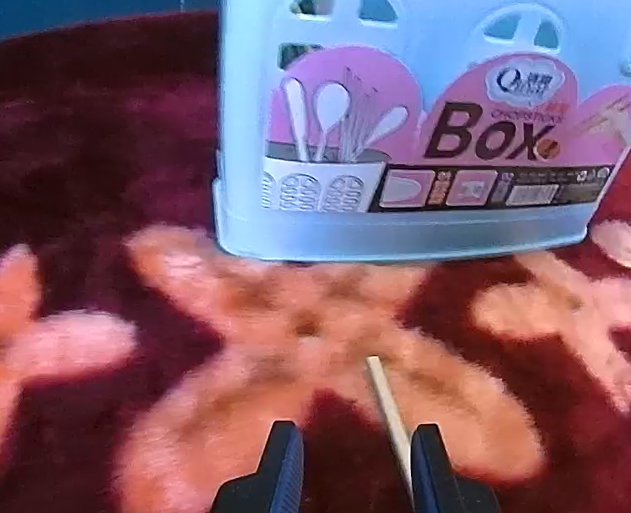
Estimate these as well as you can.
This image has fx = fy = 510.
Depth check: is pixel (172, 98) in front of pixel (143, 328) from the camera's point of view? Answer in JSON. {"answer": false}
depth from camera for pixel (628, 141)
Give it in millimeters. Answer in JSON. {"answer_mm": 200}
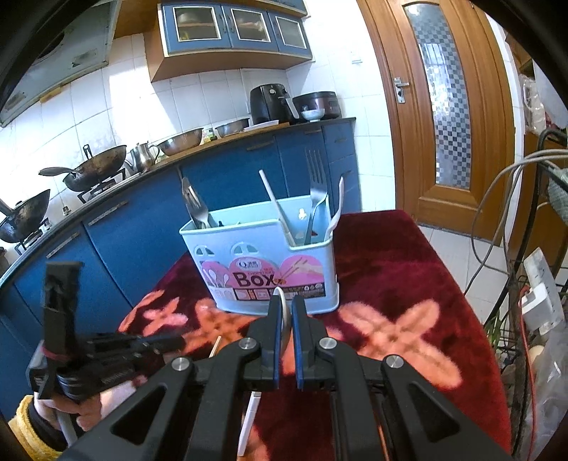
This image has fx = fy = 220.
Depth check: is pixel (307, 427) in front of pixel (230, 277) from the camera's point of view? Answer in JSON. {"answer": true}
depth from camera for pixel (398, 161)
Give it in millimeters. Answer in JSON. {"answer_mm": 1272}
